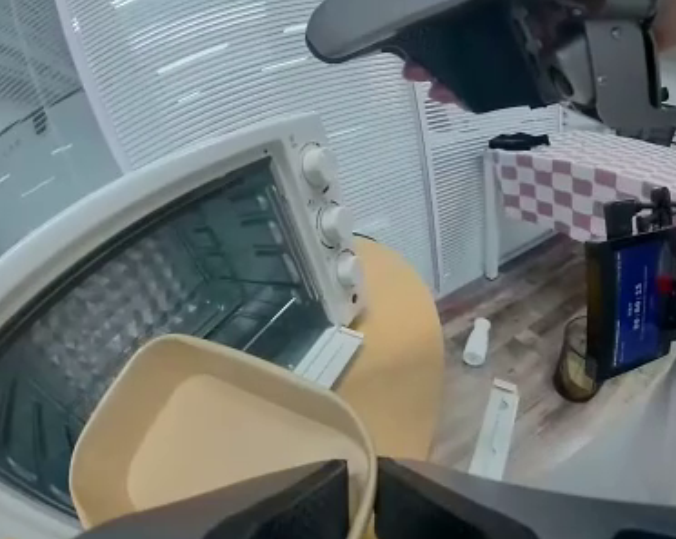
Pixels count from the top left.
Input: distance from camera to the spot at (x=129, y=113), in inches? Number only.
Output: 28
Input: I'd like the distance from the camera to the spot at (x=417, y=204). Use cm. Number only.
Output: 125
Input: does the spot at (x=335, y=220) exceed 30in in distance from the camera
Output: no
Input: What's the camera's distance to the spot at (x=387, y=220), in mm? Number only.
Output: 1221
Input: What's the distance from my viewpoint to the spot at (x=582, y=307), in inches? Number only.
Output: 45
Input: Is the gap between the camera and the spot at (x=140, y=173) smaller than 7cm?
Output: no
